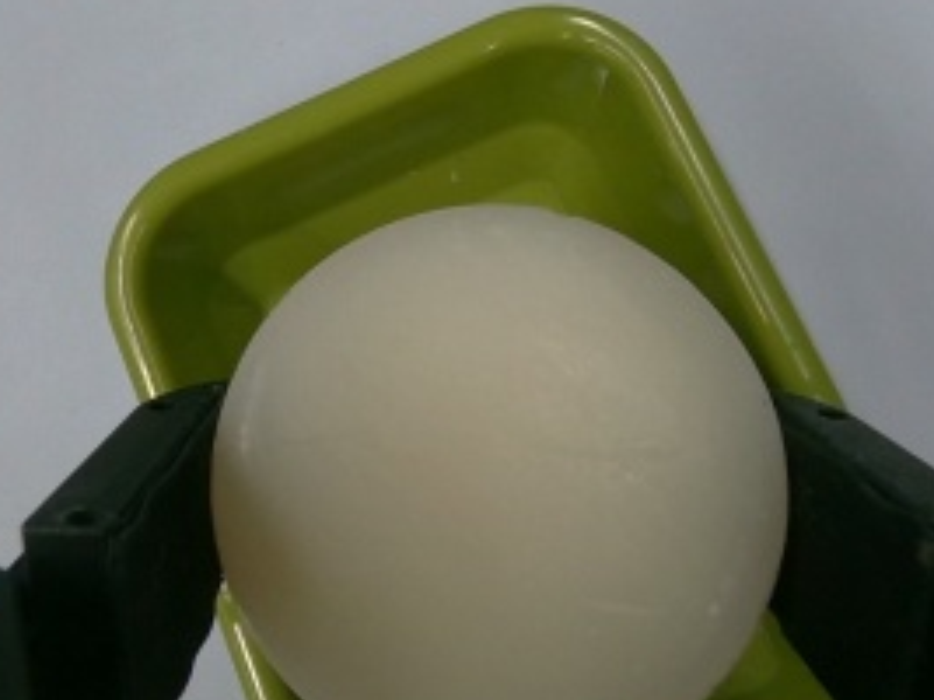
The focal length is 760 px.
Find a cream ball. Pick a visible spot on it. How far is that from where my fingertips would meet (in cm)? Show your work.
Where the fingertips would meet: pixel (468, 418), depth ~ 11.2 cm
Cream ball: pixel (498, 456), depth ~ 7.1 cm
Ahead = object depth - fingertip depth = 7.1 - 11.2 = -4.1 cm
Right of the fingertips ~ 0.0 cm
Down from the fingertips ~ 0.1 cm
Straight-line distance = sqrt(ahead**2 + right**2 + down**2) = sqrt((-4.1)**2 + 0.0**2 + 0.1**2) = 4.1 cm
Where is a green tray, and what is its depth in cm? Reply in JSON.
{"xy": [529, 113], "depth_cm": 12.9}
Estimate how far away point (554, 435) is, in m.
0.071
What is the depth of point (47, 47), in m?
0.167
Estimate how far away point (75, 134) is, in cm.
16.3
